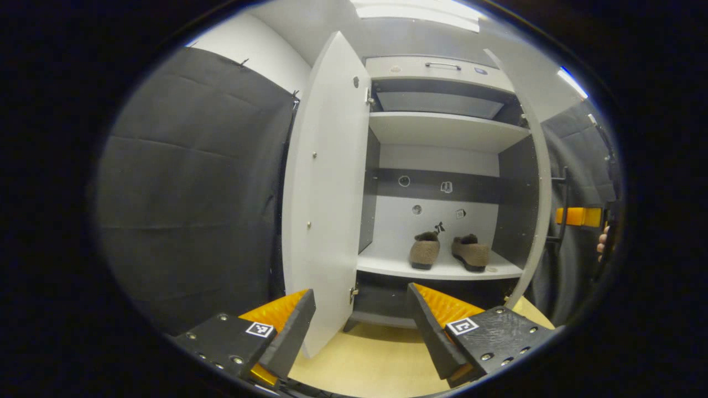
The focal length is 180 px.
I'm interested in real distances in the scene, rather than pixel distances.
- The spot at 502,182 to the spot at 246,205, how far? Answer in a sentence.
- The direct distance between the spot at 502,182 and the spot at 246,205 works out to 1.229 meters.
- The spot at 332,263 to the spot at 291,243, how far? Answer in a sentence.
- The direct distance between the spot at 332,263 and the spot at 291,243 works out to 0.135 meters.
- The spot at 384,219 to the spot at 260,216, how far? Answer in a sentence.
- The direct distance between the spot at 384,219 and the spot at 260,216 works out to 0.718 meters.
- what depth is the spot at 502,182 at
Answer in a sentence.
- In camera coordinates, the spot at 502,182 has a depth of 0.507 meters.
- For this image, determine the depth of the spot at 384,219. Answer in a sentence.
- Measured from the camera, the spot at 384,219 is 0.721 meters away.
